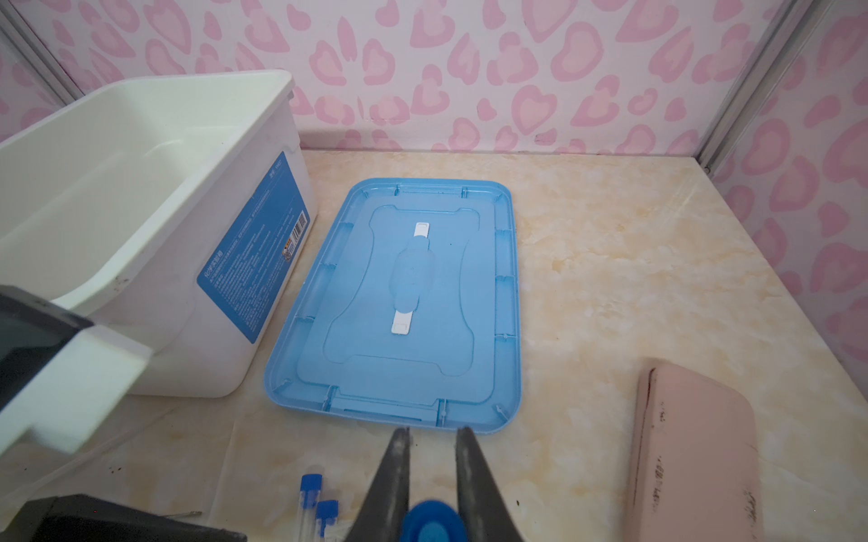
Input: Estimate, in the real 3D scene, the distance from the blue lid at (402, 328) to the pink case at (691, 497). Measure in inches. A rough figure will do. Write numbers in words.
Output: Ten inches.
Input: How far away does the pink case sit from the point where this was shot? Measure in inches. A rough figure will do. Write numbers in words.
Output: Eight inches.
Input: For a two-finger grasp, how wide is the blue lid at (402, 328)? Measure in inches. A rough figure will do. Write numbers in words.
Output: Ten inches.
